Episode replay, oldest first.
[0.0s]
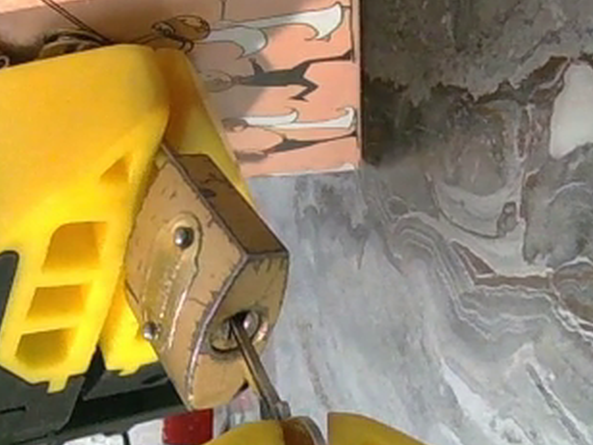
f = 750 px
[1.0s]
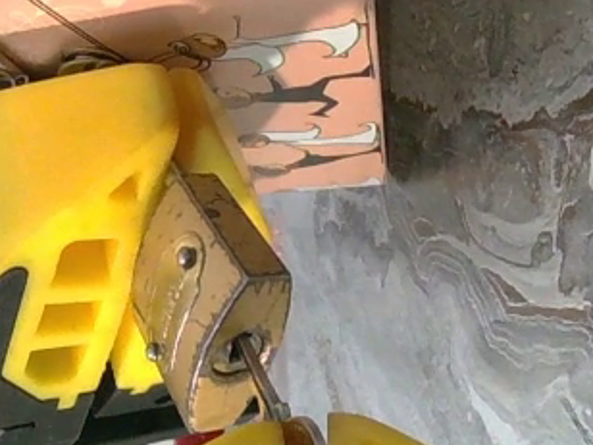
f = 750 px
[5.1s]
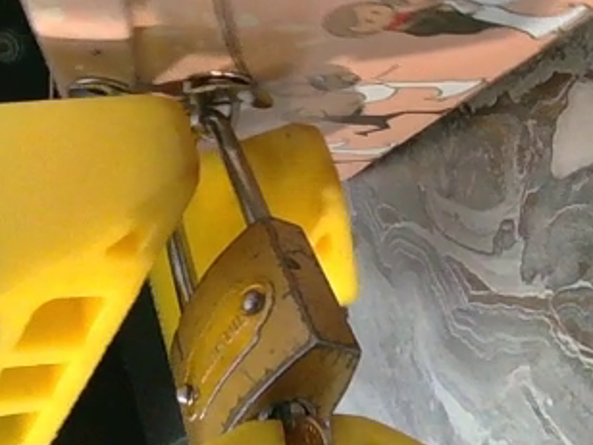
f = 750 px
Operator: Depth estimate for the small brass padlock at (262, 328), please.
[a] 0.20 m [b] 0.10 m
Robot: [b] 0.10 m
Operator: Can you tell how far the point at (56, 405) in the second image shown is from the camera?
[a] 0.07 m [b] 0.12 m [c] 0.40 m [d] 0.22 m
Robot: [b] 0.12 m
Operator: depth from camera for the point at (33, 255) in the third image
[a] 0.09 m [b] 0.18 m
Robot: [a] 0.09 m
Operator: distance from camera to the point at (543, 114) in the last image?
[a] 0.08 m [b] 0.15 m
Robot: [b] 0.15 m
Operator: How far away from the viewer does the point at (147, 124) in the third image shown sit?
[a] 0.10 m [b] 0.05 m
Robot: [a] 0.10 m
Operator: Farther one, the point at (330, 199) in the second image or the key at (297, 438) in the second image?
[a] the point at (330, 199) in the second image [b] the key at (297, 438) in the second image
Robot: [a] the point at (330, 199) in the second image
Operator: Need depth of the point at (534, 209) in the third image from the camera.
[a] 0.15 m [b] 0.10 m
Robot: [a] 0.15 m
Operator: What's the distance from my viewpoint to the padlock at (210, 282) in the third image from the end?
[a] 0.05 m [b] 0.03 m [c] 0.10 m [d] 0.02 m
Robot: [c] 0.10 m
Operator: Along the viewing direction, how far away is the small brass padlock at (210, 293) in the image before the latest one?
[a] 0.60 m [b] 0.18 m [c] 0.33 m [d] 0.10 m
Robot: [d] 0.10 m
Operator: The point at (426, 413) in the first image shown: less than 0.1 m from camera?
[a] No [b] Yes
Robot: [a] No
